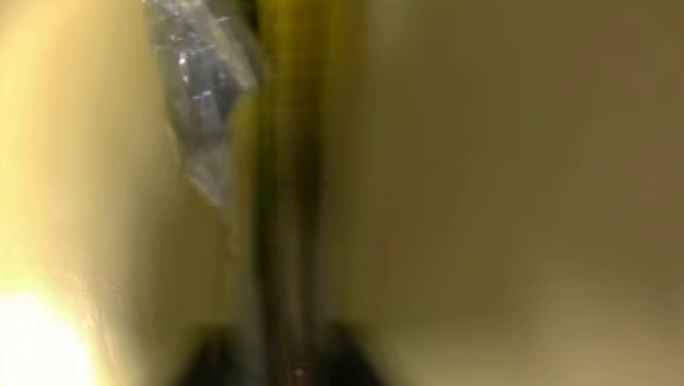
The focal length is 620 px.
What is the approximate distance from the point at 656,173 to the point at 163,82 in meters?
0.089

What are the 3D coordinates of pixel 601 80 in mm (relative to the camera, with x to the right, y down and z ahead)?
(46, -20, 113)

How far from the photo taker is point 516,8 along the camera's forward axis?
10.9 cm

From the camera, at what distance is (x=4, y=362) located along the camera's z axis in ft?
0.330

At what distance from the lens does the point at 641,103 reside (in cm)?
11.4

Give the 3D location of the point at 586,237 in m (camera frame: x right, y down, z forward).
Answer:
(0.044, 0.008, 0.117)

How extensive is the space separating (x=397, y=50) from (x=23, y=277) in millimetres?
74

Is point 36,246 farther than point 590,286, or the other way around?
point 590,286

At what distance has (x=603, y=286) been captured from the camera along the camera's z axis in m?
0.119

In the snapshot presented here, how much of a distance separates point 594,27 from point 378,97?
0.040 metres

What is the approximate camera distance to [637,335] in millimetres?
121

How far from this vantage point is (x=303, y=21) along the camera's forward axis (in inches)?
3.80

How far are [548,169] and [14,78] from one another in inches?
3.62

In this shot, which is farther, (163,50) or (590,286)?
(590,286)

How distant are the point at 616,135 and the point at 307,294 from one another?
0.062 m

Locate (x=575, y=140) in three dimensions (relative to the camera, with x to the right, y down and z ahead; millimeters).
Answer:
(41, -9, 114)

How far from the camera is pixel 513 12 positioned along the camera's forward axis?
109 millimetres

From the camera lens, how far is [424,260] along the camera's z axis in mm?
113

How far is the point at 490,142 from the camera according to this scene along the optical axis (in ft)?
0.366
